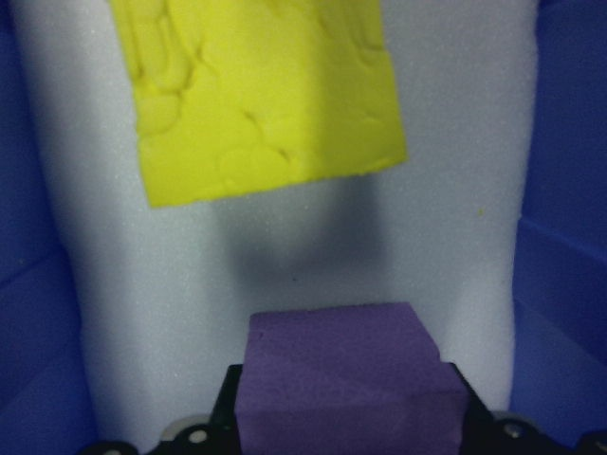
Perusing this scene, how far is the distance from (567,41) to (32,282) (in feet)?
0.607

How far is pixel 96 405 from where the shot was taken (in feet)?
0.579

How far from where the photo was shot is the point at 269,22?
0.093 metres

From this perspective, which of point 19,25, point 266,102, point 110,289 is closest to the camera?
point 266,102

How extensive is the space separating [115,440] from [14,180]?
0.365ft

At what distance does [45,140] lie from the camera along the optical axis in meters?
0.149

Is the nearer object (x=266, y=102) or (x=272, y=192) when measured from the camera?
(x=266, y=102)

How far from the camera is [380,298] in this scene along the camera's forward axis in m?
0.171

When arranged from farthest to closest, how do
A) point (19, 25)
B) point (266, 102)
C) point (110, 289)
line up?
1. point (110, 289)
2. point (19, 25)
3. point (266, 102)

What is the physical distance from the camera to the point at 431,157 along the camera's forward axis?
6.20 inches

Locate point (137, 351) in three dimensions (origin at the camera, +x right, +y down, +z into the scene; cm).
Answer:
(-6.6, 4.8, 17.0)

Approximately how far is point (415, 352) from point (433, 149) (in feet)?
0.233

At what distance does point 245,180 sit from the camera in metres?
0.101

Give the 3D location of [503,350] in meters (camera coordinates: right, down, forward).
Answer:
(0.080, 0.050, 0.179)

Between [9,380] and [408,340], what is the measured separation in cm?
12.2

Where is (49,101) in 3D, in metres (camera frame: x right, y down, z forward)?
(-0.086, -0.042, 0.146)

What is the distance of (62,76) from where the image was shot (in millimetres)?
143

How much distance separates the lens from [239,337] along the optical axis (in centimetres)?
17.1

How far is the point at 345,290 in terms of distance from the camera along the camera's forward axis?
0.169 m

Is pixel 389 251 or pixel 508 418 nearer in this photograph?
pixel 508 418

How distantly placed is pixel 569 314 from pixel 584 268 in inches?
0.69

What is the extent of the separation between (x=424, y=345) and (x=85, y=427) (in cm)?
13.5

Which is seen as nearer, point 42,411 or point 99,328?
point 42,411
